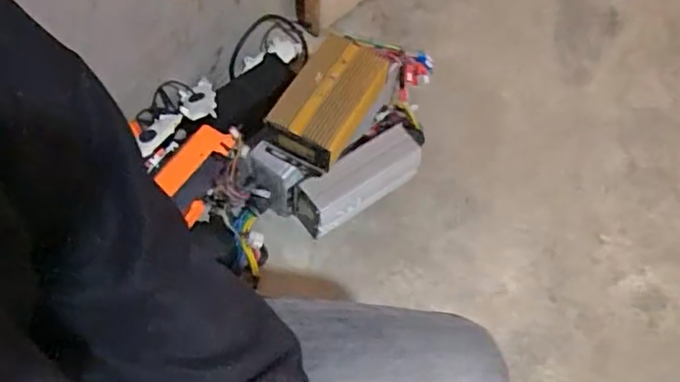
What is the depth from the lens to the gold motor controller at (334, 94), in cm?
100.9
